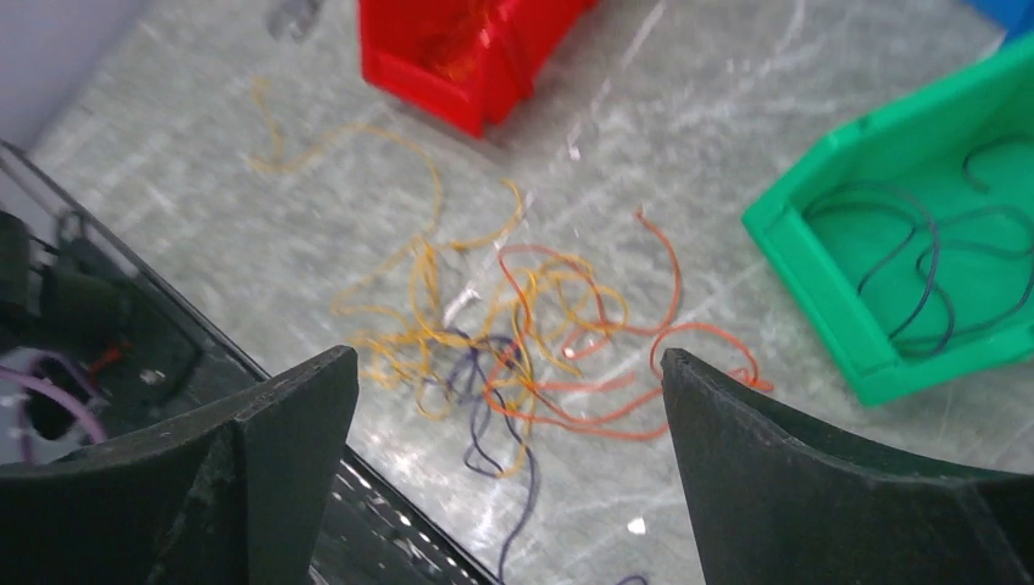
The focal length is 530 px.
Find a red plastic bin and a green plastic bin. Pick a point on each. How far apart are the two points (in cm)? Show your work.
Red plastic bin: at (454, 51), depth ≈ 42.4 cm
Green plastic bin: at (895, 155), depth ≈ 28.3 cm
Offset across the image ≈ 28.4 cm
Depth offset = 42.4 - 28.3 = 14.1 cm
Total distance = √(offset across the image² + depth offset²) = √(28.4² + 14.1²) = 31.7 cm
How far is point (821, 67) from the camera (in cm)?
34.6
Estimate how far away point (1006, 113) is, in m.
0.288
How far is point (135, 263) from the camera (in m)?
0.456
